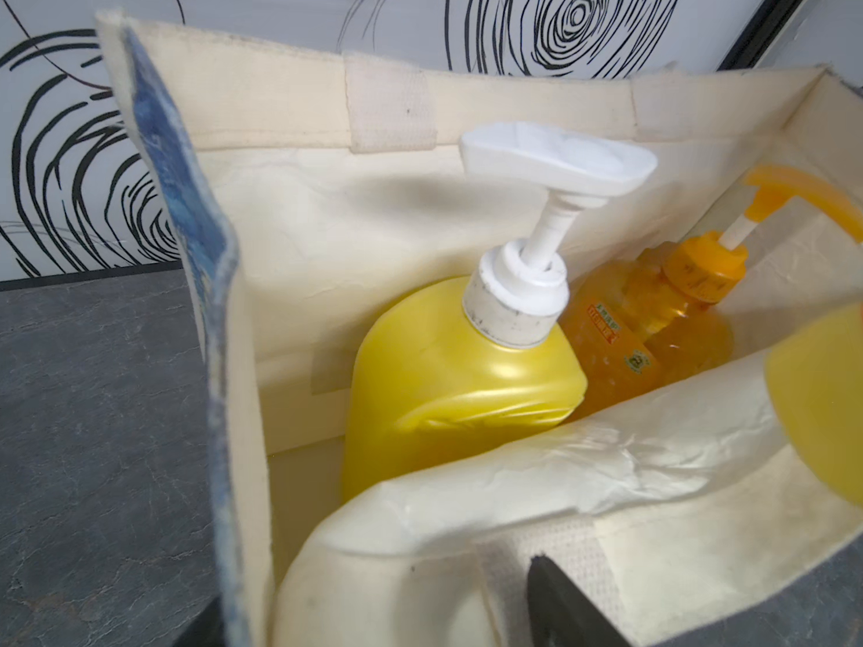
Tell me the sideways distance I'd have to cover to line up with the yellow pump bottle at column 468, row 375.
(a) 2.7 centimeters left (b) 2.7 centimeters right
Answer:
b
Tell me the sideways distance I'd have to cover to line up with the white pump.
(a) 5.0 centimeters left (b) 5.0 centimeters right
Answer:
b
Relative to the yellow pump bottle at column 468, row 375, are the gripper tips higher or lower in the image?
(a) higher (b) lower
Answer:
b
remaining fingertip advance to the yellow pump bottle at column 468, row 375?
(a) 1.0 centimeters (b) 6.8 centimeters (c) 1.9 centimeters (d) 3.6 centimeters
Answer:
b
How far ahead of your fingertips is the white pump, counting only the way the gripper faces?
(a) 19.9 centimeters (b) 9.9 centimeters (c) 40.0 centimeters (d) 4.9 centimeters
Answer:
d
